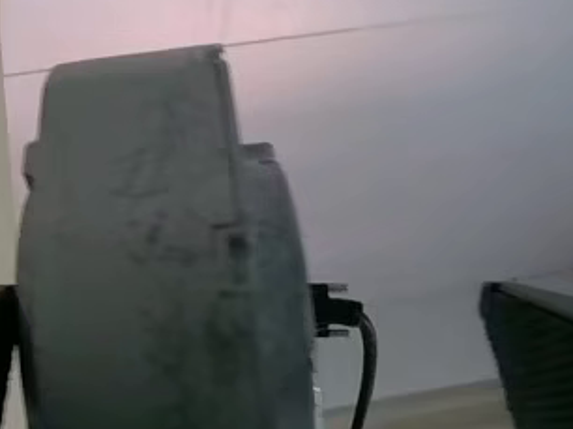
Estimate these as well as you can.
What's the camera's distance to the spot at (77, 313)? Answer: About 79 mm from the camera.
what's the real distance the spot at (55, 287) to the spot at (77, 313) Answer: Around 4 mm, point to point.
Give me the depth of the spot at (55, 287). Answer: 80 mm.
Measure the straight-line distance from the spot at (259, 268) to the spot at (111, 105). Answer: Estimated: 33 mm.
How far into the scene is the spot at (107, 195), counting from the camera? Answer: I'd say 87 mm.
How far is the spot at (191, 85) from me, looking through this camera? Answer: The camera is 102 mm from the spot at (191, 85).
